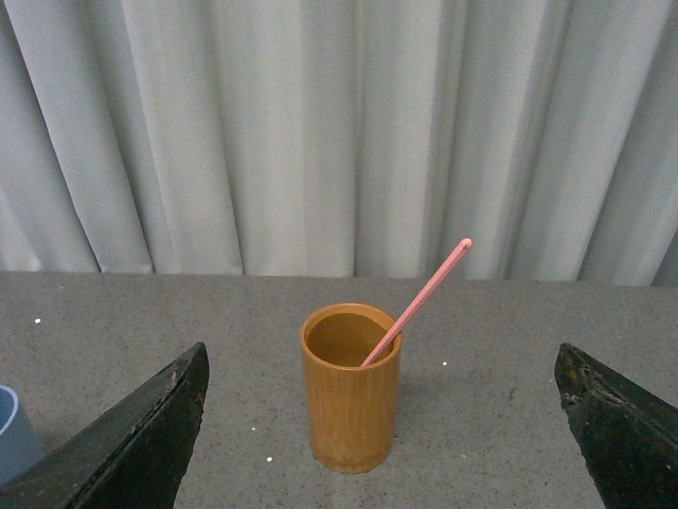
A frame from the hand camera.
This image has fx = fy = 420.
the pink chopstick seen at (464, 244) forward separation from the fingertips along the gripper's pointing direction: 7.3in
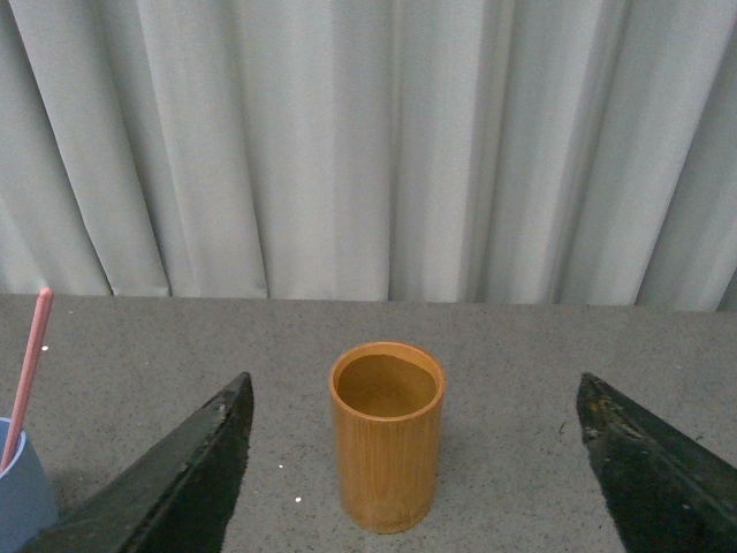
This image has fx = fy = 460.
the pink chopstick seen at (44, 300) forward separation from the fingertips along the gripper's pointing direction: 7.2in
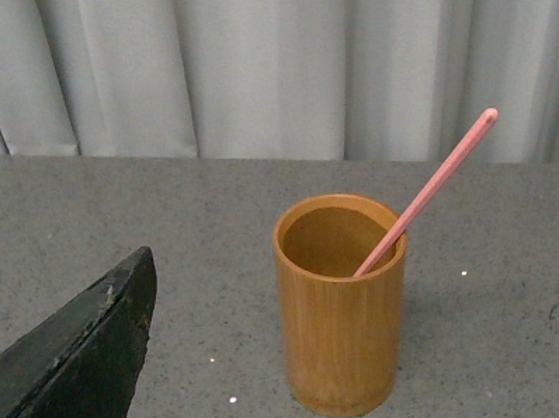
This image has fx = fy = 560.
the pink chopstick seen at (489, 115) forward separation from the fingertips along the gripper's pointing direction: 7.5in
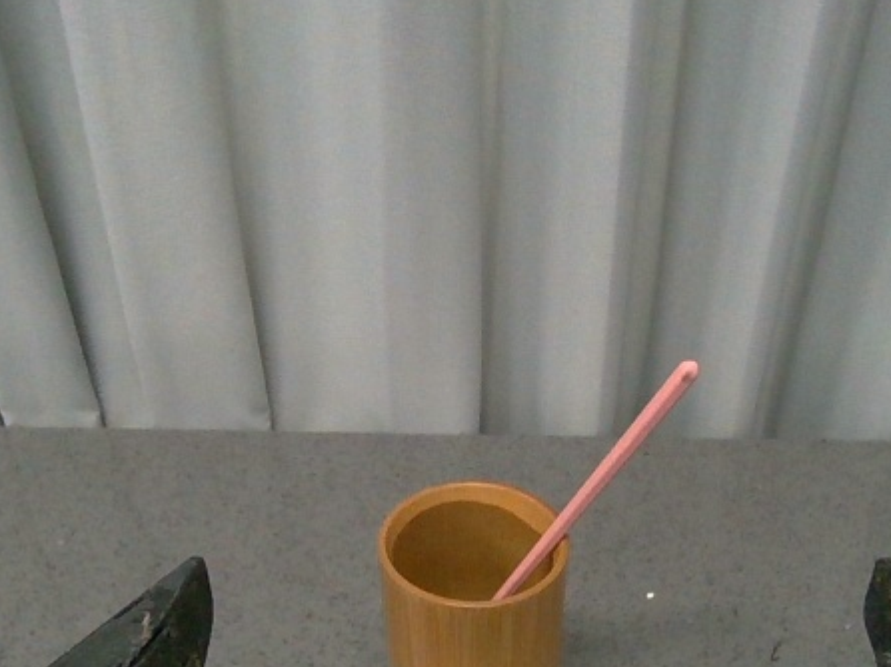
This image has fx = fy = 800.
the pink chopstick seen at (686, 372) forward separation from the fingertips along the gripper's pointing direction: 7.5in
